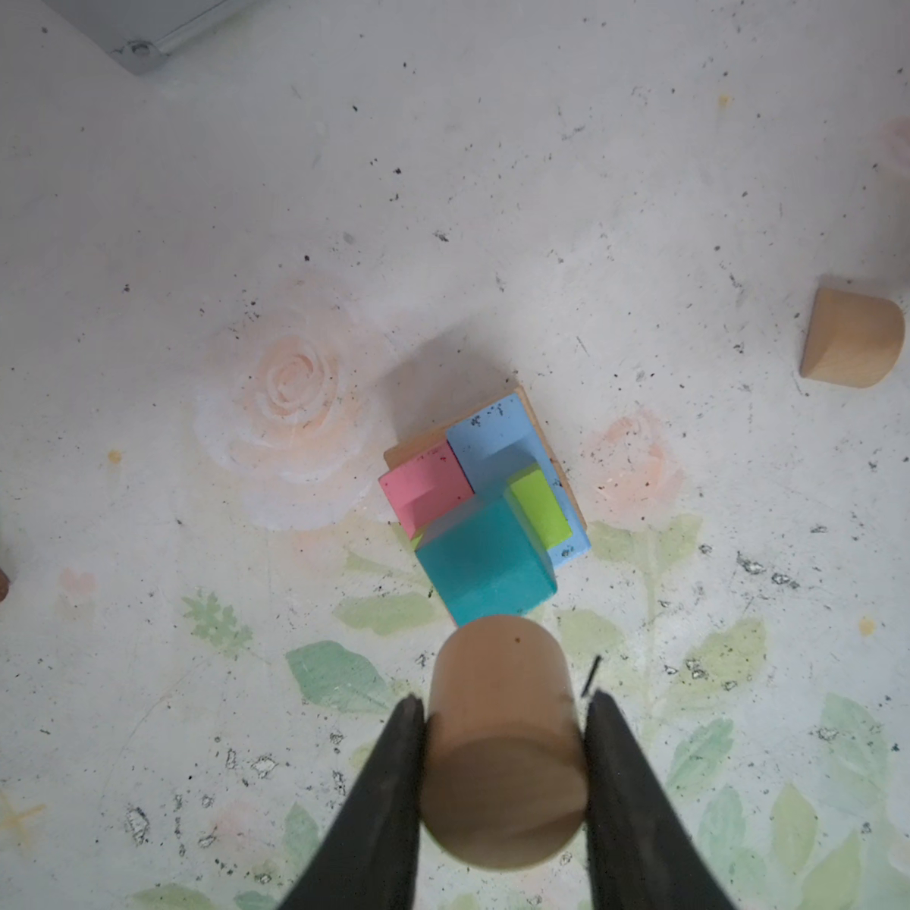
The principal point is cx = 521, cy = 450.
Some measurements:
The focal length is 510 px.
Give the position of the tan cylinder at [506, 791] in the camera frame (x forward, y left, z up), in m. (0.083, 0.000, -0.054)
